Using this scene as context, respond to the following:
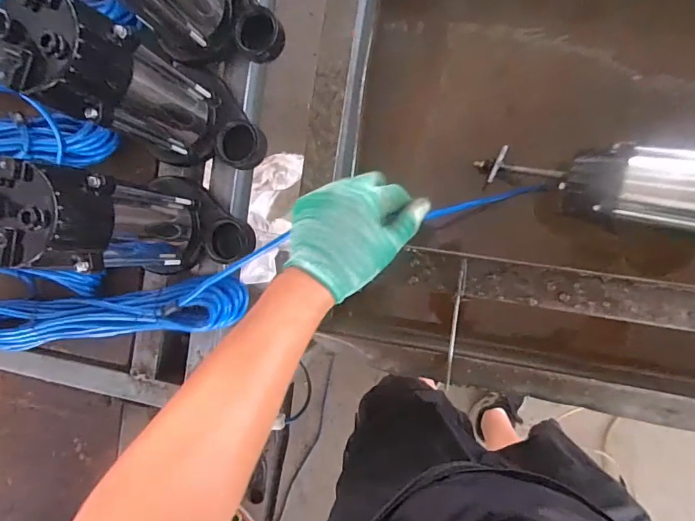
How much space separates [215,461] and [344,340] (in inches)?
9.63

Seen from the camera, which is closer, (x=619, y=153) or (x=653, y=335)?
(x=619, y=153)

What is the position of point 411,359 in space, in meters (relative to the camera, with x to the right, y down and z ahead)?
(0.077, 0.119, 0.530)

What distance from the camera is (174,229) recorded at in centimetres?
52.0

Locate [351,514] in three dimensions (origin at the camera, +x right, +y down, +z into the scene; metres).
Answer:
(0.004, 0.295, 0.512)

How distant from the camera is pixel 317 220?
15.62 inches

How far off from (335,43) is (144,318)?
15.96 inches

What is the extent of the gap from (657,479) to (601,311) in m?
1.03

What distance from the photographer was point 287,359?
1.202 ft

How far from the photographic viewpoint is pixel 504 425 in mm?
1127

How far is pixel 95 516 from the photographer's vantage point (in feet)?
0.91

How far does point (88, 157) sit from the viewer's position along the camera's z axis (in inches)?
22.00

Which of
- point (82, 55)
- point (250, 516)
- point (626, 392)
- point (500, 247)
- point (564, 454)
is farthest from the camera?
point (250, 516)

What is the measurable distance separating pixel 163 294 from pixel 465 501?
0.41m

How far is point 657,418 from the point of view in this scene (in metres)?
0.49

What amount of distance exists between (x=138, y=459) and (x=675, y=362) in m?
0.76

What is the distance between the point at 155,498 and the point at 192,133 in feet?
1.26

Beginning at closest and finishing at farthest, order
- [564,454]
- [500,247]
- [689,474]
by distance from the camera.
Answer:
1. [564,454]
2. [500,247]
3. [689,474]

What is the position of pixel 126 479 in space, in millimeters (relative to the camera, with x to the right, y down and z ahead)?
(-145, 144, 290)

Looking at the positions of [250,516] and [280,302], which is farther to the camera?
[250,516]

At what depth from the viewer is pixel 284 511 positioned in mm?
1359

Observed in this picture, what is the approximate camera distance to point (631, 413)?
1.601 feet

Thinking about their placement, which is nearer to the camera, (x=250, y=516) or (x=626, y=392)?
(x=626, y=392)
